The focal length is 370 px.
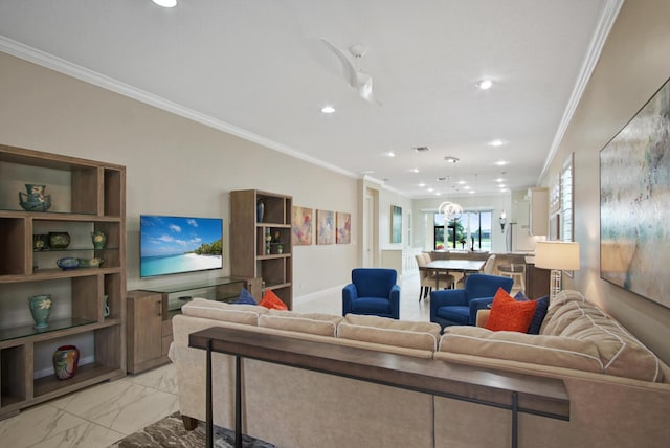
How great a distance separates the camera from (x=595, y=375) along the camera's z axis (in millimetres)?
1404

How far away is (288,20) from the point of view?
252 centimetres

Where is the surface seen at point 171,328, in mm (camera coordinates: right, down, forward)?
(-1659, 1055, 3703)

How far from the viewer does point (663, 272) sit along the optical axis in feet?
5.02

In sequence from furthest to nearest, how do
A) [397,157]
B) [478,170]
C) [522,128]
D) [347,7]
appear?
[478,170] > [397,157] > [522,128] > [347,7]

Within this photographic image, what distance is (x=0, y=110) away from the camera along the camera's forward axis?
9.29 ft

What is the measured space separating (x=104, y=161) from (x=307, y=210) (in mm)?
3779

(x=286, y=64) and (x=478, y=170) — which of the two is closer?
(x=286, y=64)

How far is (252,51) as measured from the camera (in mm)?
2963

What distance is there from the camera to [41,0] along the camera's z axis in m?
2.34

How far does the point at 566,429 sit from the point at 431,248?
13107 mm

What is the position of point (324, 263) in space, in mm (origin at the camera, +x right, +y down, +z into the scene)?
(-223, 798, 7434)

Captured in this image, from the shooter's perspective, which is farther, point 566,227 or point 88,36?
point 566,227

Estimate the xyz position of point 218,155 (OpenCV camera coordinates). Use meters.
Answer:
(-1.55, -0.91, 4.86)

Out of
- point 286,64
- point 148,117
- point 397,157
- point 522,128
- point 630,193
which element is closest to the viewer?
point 630,193

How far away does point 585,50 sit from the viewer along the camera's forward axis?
287 centimetres

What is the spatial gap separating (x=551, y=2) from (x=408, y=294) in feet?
20.8

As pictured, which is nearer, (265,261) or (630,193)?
(630,193)

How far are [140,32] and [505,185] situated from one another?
10805 mm

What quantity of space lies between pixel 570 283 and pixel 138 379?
179 inches

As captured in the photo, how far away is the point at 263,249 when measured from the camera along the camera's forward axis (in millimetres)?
5027

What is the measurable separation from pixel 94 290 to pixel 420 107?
3.75 meters

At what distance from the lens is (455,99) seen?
396 centimetres
